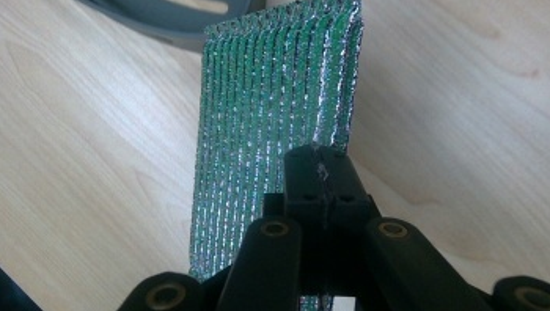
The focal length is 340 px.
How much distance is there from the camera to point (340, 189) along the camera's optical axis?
0.274 feet

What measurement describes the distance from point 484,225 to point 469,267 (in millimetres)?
29

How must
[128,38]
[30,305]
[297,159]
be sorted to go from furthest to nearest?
[30,305], [128,38], [297,159]

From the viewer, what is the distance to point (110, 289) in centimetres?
24.4

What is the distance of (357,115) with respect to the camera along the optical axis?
0.22 metres

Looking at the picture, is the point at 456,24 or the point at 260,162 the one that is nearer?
the point at 260,162

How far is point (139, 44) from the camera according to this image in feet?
0.75

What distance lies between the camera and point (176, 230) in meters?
0.23

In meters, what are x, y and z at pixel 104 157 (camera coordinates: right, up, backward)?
(-0.118, -0.002, -0.237)

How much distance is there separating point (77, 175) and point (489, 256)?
28.1 centimetres

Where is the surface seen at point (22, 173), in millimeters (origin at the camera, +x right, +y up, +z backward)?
(-180, -13, -244)

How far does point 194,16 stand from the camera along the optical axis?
22.3 centimetres

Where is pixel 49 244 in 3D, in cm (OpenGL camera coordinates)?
(-16.3, -6.4, -24.6)

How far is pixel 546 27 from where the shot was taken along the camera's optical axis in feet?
0.66

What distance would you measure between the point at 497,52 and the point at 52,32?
0.950 feet

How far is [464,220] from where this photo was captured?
0.21 meters

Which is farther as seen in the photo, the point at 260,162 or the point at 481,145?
the point at 481,145

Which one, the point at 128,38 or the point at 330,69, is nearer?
the point at 330,69

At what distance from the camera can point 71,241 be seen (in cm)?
24.4

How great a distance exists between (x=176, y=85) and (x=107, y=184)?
8.5 cm

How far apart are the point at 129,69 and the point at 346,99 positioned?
0.18 meters

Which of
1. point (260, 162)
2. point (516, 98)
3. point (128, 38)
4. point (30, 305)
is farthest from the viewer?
point (30, 305)

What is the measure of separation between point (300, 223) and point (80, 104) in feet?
0.71
